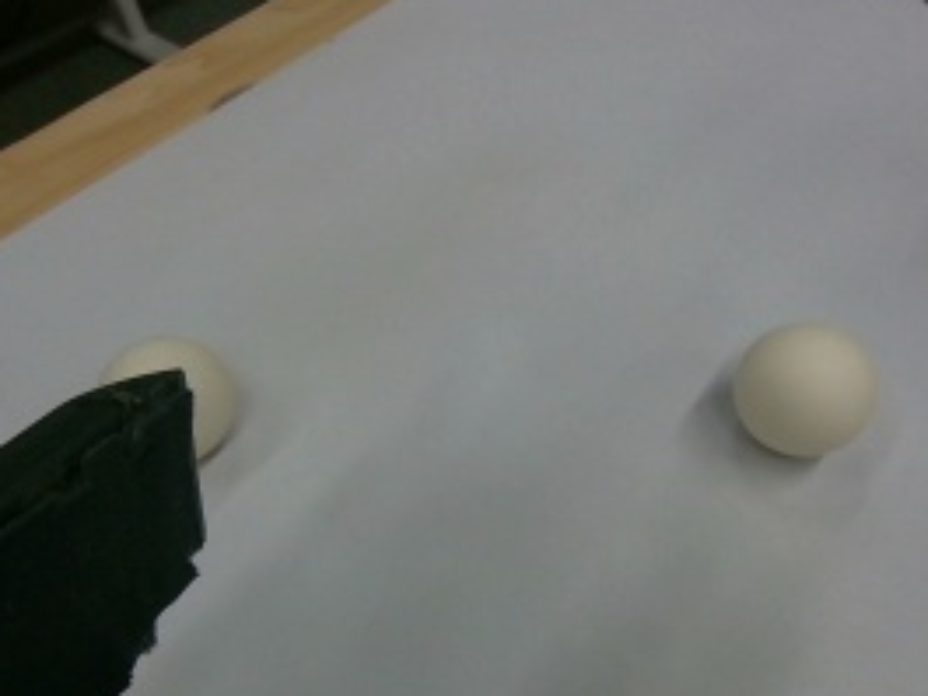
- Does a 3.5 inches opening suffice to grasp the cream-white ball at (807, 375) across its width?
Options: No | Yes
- Yes
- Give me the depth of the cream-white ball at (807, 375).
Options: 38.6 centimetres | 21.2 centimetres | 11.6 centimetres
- 21.2 centimetres
